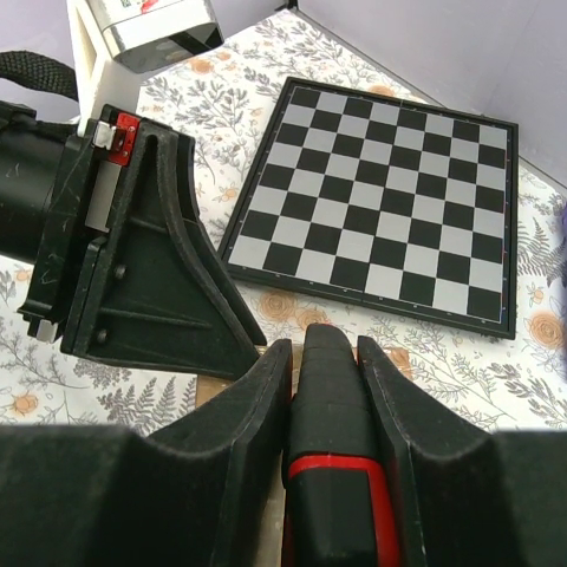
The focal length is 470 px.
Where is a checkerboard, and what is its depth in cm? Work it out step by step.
Location: (377, 201)
Opposite edges: (250, 173), (514, 232)
Apparent size = sqrt((514 - 250)**2 + (232 - 173)**2) = 271 px
Actual size ~ 31.0 cm
Depth = focal length * actual size / apparent size = 470 * 31.0 / 271 = 53.8 cm
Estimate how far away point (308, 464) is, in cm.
8.0
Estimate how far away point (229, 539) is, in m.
0.06
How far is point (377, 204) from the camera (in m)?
0.53
